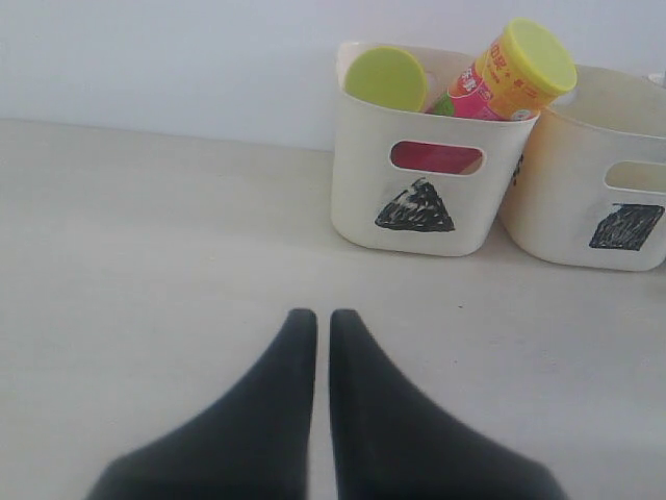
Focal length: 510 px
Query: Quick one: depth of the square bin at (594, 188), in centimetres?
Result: ~44.4 cm
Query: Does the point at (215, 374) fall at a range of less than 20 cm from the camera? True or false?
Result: false
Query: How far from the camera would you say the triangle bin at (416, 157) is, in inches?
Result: ~16.9 in
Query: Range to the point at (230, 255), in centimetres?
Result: ~46.2 cm
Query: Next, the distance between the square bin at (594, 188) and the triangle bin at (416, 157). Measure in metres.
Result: ~0.157 m
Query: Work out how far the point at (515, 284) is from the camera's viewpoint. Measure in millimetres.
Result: ~473 mm
